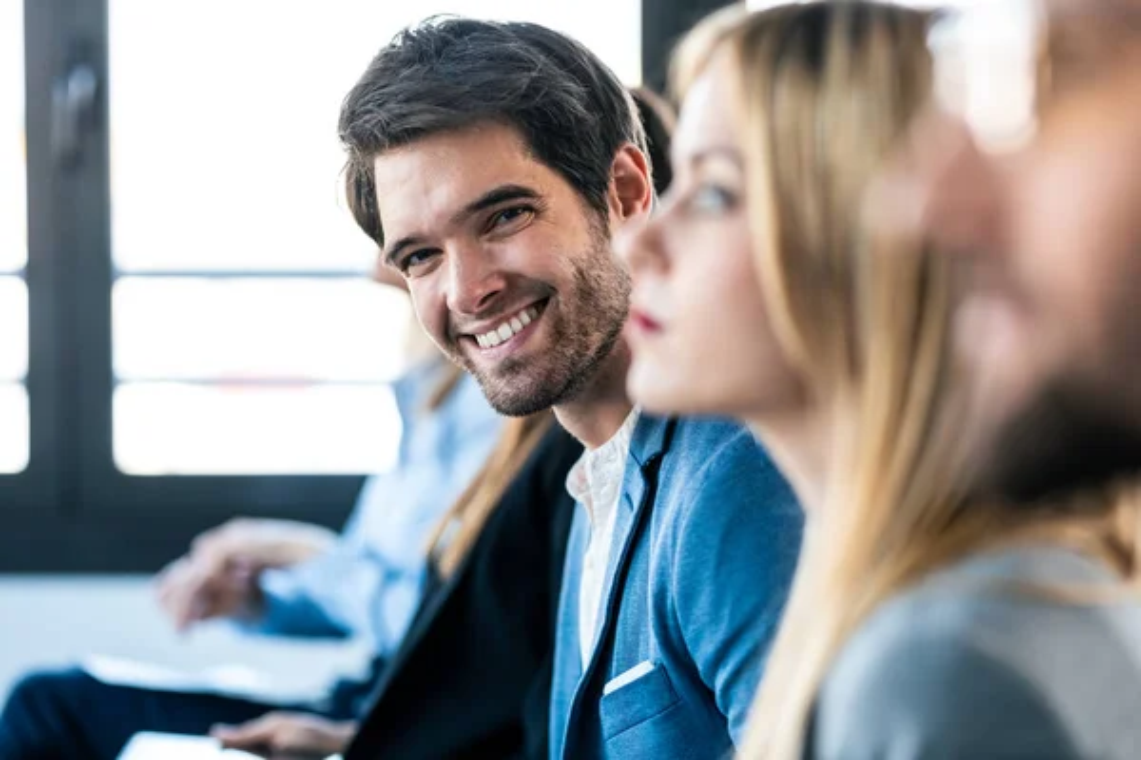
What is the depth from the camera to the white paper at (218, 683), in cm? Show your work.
Opposite edges: (78, 663), (320, 692)
Real span parallel to the image plane ≈ 20.7 cm
Apparent span = √((320 - 78)² + (692 - 663)²) = 244 px
Focal length ≈ 2980 px
Depth = focal length × real span / apparent span = 2980 × 20.7 / 244 = 252.8 cm
